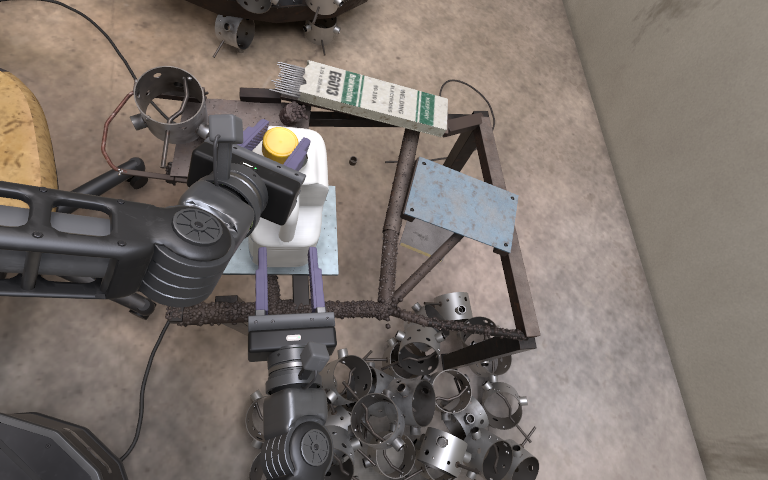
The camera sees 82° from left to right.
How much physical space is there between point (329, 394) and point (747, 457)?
136.2 cm

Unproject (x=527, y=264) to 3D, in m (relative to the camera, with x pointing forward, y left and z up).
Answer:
(1.647, -0.532, -0.091)

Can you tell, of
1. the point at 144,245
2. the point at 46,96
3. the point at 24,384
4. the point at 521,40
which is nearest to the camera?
the point at 144,245

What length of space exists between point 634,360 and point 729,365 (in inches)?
10.86

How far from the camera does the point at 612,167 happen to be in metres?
1.95

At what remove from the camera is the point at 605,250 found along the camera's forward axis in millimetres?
1774

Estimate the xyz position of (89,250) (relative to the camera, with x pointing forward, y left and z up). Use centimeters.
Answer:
(29.7, 19.7, -0.7)

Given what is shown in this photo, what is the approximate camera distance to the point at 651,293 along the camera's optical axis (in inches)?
69.10

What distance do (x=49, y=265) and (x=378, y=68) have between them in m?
1.66

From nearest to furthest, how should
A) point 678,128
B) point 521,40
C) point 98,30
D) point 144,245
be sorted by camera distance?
point 144,245, point 98,30, point 678,128, point 521,40

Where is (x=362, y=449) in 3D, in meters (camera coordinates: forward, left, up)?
(1.265, 0.061, -0.596)

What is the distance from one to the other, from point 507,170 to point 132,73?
1390 millimetres

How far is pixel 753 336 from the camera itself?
4.586 ft

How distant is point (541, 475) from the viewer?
1.38 m

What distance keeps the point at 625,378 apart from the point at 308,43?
171.7 cm

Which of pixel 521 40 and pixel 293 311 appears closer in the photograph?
pixel 293 311

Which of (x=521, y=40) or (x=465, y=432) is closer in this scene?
(x=465, y=432)

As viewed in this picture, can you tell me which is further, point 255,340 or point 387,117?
point 387,117

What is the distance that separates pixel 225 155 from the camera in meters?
0.41

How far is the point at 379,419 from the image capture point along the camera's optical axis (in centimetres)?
130.6

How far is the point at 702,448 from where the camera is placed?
1.55 metres

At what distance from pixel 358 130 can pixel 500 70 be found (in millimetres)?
776

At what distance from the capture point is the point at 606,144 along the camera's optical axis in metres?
1.99
